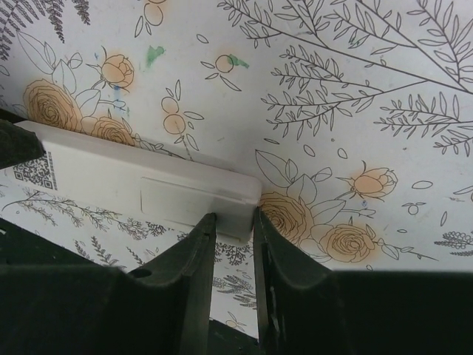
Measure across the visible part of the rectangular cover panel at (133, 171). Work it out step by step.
Real size ≈ 3.9 cm
Opposite edges: (123, 214), (139, 148)
Apparent size = √((139 - 123)² + (214 - 148)²) = 68 px
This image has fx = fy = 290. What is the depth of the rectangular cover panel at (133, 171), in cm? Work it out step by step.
Distance = focal length · real size / apparent size = 290 · 3.9 / 68 = 16.6 cm
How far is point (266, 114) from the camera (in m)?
0.14
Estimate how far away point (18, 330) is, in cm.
3.1
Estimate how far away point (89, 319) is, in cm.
3.1
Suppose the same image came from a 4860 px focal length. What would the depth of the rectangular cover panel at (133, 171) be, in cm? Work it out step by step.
Distance = focal length · real size / apparent size = 4860 · 3.9 / 68 = 278.7 cm
